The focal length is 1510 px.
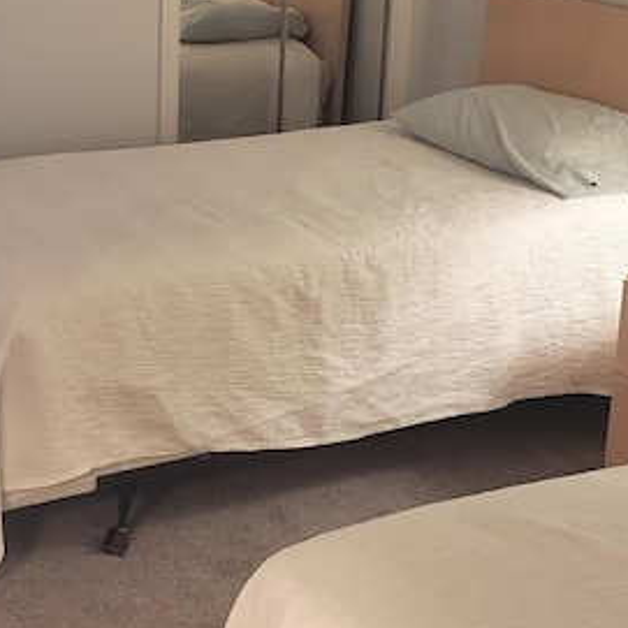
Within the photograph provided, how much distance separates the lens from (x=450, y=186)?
11.4ft

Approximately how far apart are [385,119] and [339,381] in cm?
146

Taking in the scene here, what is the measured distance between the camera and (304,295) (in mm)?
3054

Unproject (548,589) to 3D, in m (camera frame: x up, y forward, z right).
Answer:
(-0.32, 1.78, 0.27)

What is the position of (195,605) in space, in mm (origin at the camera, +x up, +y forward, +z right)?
(-553, 2893, -226)

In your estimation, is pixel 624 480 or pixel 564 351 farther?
pixel 564 351

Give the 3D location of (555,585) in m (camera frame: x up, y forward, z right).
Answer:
(-0.31, 1.79, 0.28)

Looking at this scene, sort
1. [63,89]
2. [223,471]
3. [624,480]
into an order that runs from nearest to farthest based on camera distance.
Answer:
[624,480] → [223,471] → [63,89]

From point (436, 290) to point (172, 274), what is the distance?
1.98ft

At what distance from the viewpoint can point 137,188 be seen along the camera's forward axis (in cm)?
336

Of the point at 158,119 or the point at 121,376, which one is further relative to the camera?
the point at 158,119

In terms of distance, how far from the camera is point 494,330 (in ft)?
10.9

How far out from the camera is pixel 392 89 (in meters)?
4.48

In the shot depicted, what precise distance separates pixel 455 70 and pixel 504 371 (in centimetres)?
134

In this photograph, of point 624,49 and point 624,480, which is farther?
point 624,49

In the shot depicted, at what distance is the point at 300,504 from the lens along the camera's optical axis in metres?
3.29

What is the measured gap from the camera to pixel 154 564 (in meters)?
3.02

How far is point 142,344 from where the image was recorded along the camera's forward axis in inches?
114

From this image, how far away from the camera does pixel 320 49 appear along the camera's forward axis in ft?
14.3

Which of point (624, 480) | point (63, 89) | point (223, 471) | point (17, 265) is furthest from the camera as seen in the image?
point (63, 89)

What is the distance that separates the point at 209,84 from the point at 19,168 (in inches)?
35.9

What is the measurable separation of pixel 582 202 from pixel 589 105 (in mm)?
380

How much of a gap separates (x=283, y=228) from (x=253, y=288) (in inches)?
8.0
